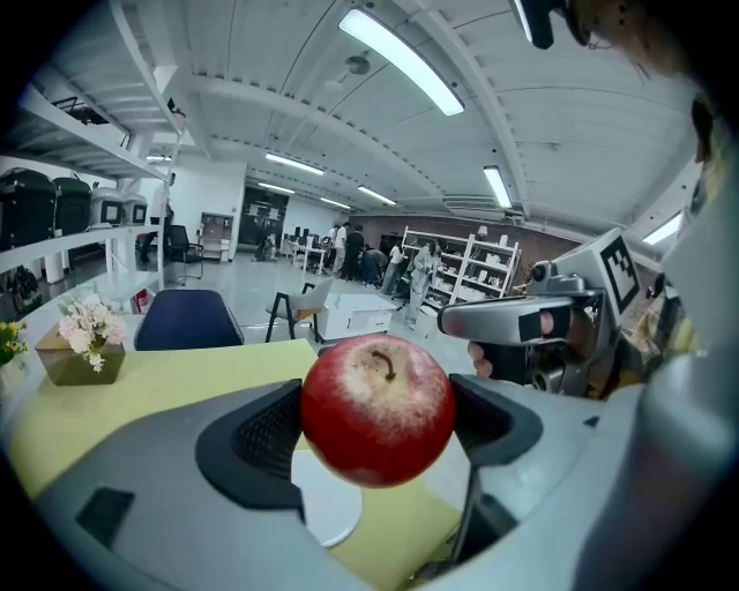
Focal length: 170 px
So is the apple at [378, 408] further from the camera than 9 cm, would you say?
No.

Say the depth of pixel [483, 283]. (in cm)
About 334.5 cm.

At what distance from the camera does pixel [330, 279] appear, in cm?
About 142.9 cm.

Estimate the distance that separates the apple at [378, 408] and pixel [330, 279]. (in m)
About 1.430 m.

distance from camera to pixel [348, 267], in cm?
About 474.3 cm.

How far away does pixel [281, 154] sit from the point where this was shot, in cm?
About 310.7 cm.

